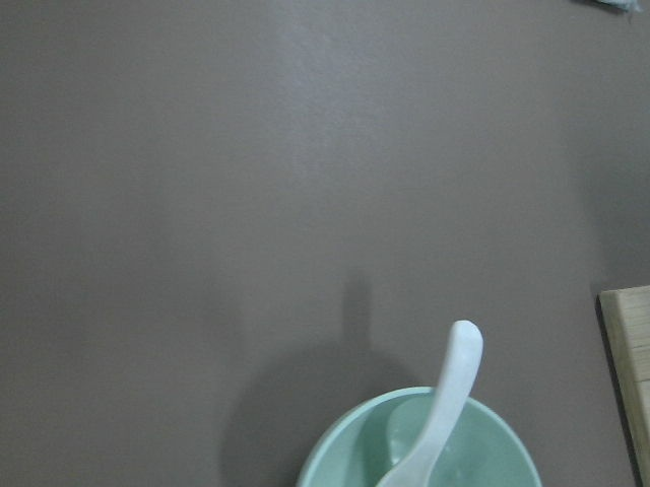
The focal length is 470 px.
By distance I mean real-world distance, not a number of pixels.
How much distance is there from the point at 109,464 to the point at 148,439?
0.83 inches

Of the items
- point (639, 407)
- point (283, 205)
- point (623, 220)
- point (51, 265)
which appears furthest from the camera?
point (623, 220)

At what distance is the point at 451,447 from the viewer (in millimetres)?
264

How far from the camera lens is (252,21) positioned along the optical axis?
1.024 feet

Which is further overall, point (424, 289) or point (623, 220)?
point (623, 220)

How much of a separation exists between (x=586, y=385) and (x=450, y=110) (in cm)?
21.6

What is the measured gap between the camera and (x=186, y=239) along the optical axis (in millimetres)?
270

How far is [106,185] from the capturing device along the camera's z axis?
0.264 meters

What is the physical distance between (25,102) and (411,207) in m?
0.237

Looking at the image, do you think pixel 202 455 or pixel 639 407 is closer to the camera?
pixel 202 455

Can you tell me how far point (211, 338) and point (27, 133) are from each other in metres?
0.151

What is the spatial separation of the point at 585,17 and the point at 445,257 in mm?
267

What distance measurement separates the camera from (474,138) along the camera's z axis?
0.345m

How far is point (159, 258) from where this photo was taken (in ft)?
0.867

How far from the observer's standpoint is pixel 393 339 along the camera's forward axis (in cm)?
29.4

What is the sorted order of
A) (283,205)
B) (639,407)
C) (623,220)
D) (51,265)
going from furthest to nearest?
1. (623,220)
2. (639,407)
3. (283,205)
4. (51,265)

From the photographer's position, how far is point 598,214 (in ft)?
1.193

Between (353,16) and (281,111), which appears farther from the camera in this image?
(353,16)

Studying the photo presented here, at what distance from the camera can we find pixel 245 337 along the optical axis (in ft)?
0.881

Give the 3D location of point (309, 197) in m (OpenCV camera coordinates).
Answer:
(-0.010, -0.031, 0.298)

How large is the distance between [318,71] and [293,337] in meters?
0.177

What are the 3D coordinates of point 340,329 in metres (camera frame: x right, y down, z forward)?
(0.009, 0.050, 0.286)

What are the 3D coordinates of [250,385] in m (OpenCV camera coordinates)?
(-0.042, 0.078, 0.264)
